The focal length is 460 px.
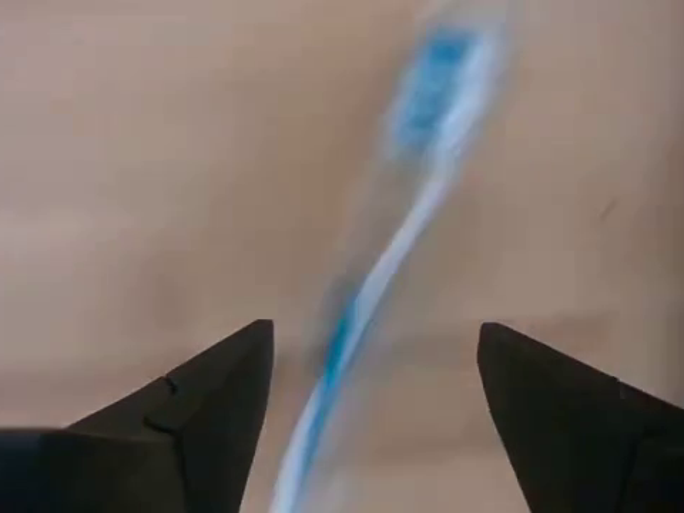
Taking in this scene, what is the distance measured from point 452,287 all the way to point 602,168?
0.175 feet

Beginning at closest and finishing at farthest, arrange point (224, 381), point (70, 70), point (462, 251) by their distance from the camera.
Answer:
point (224, 381) → point (70, 70) → point (462, 251)

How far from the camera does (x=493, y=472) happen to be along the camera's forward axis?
15.7cm

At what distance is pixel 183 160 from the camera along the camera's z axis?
12.0cm

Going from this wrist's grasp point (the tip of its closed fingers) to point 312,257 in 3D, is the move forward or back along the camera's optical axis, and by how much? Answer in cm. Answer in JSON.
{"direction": "forward", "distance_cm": 2.1}

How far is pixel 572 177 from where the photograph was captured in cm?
13.0

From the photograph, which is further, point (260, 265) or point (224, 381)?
point (260, 265)

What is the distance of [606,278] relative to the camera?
0.140 metres

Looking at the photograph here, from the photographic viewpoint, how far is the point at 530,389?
82mm

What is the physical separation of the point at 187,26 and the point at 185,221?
4.8 centimetres

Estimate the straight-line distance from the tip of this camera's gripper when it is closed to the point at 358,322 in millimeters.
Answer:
27

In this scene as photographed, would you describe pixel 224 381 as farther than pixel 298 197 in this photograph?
No

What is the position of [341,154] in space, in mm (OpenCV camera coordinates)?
(0, -27, 123)

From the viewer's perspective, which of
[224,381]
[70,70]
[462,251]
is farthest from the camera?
[462,251]

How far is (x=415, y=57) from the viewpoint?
0.385 ft

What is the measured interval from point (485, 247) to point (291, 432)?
8.2cm

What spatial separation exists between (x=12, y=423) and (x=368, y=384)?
0.351ft

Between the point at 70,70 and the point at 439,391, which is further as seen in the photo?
the point at 439,391

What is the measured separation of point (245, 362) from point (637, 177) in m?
0.120

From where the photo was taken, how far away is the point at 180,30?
0.112 metres

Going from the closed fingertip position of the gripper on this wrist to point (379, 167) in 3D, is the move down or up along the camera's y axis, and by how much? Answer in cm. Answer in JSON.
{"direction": "up", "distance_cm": 4.3}

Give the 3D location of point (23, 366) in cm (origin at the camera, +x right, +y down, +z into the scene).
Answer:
(-9.1, 3.2, 13.2)

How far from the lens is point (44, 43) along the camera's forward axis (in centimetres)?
11.0

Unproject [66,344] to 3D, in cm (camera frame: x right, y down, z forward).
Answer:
(-7.9, 2.5, 13.1)

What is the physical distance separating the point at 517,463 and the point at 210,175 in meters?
0.097

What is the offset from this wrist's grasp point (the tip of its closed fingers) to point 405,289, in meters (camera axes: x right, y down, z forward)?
(0.008, -0.009, 0.026)

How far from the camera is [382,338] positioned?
0.456 ft
